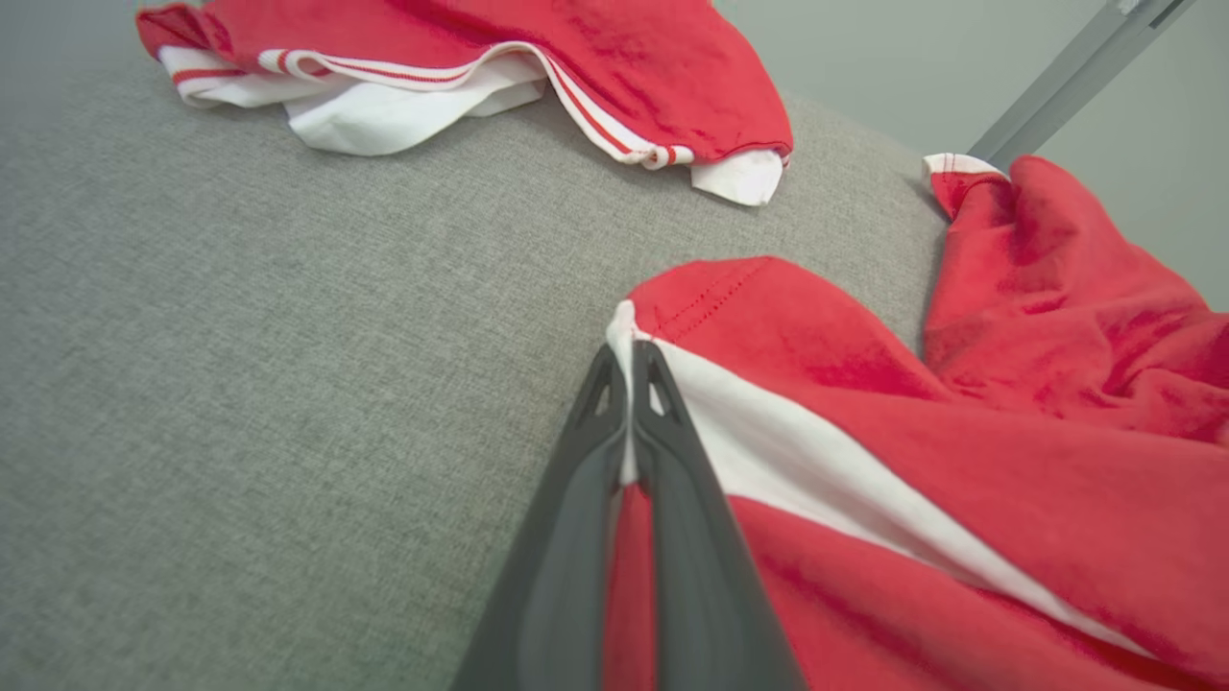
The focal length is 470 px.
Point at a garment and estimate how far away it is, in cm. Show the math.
Position in the image: (381, 68)
Opposite edges: (137, 26), (784, 109)
Apparent span = √((784 - 137)² + (109 - 26)²) = 652 px
True span ≈ 23.2 cm
Distance = focal length × true span / apparent span = 470 × 23.2 / 652 = 16.7 cm
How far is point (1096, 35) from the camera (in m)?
0.460
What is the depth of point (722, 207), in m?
0.190
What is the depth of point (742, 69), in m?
0.193
